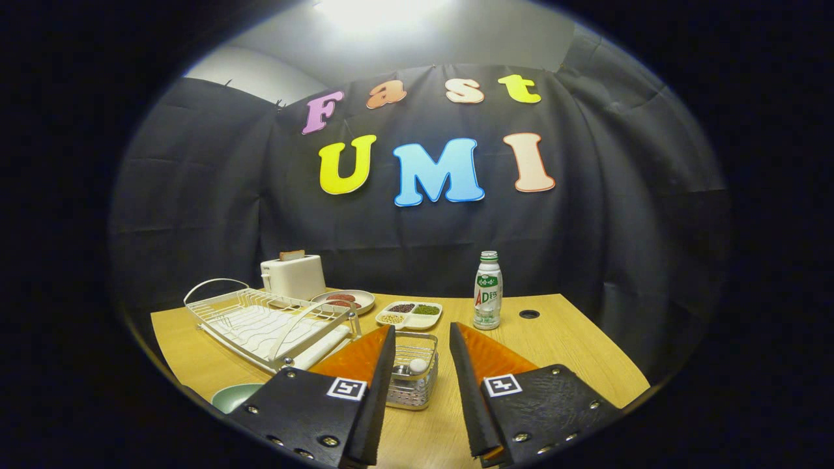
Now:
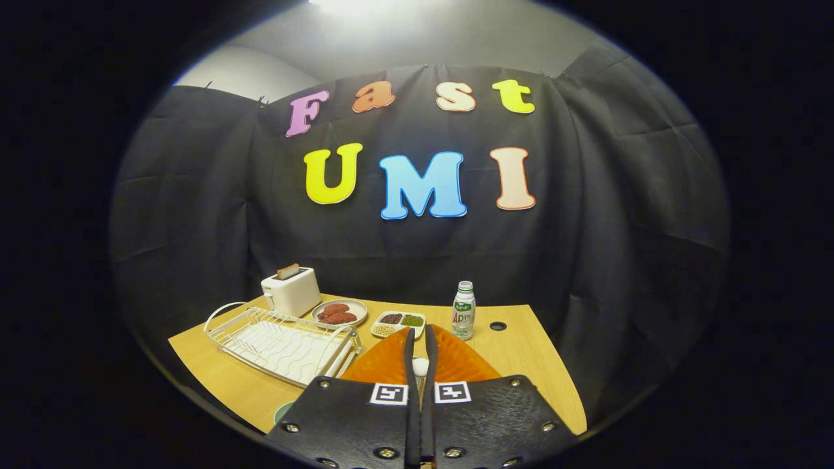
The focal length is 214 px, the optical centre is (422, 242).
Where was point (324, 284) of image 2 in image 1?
[334, 277]
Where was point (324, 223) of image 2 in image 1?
[336, 213]
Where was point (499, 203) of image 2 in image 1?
[517, 186]
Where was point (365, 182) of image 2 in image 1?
[379, 171]
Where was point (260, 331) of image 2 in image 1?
[250, 314]
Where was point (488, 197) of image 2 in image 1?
[505, 181]
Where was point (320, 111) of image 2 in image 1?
[335, 109]
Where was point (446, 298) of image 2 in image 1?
[467, 288]
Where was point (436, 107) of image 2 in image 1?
[447, 100]
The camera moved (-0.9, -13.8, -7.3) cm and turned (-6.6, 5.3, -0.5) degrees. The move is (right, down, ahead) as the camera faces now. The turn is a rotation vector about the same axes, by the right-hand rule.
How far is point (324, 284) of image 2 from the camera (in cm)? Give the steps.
Same point in image 1: (334, 277)
Lens distortion: too large to triangulate
Depth ≈ 89.0 cm
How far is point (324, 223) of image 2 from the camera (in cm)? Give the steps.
Same point in image 1: (336, 213)
Lens distortion: too large to triangulate
Depth ≈ 83.8 cm
